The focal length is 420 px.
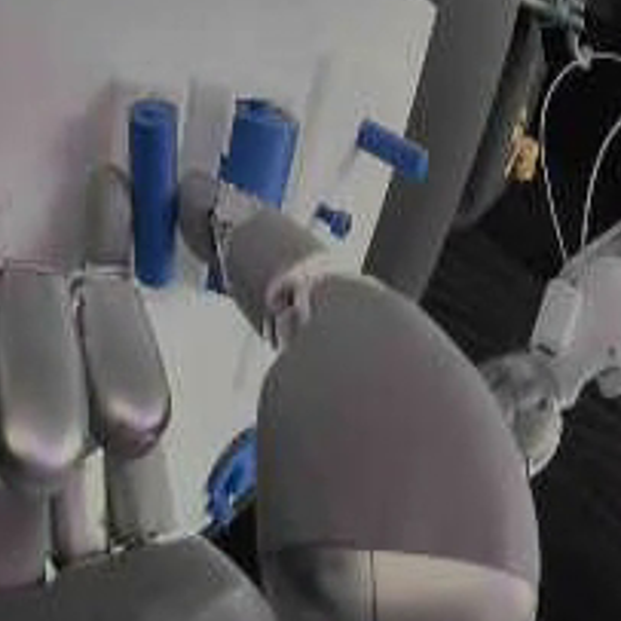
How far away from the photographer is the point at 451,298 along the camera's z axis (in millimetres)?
2214

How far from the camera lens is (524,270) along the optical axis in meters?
2.689

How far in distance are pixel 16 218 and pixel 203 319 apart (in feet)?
0.366

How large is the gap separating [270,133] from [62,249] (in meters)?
0.075

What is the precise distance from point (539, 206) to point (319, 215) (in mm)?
2850

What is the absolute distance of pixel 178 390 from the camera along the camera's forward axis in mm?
210

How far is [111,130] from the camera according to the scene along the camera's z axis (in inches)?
4.38

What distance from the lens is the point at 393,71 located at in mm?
261

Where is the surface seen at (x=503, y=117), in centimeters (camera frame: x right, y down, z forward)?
(71.8, -52.9, 139.9)

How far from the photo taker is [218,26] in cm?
13.0

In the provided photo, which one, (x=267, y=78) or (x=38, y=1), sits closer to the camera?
(x=38, y=1)

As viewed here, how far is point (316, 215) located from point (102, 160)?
0.474 feet

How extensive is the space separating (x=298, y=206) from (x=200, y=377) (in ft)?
0.304

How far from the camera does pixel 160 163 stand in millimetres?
109

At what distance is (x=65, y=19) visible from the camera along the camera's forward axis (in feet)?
0.277

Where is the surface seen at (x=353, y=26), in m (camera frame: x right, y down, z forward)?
(0.028, -0.116, 0.199)

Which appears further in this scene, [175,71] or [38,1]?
[175,71]

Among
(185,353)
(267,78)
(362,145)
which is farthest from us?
(362,145)

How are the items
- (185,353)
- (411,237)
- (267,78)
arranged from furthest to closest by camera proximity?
(411,237), (185,353), (267,78)

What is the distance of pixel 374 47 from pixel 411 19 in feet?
0.181

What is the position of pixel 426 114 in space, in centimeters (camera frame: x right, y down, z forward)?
(11.4, -14.1, 37.1)

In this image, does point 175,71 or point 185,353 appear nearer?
point 175,71

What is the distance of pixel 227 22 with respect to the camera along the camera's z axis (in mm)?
132
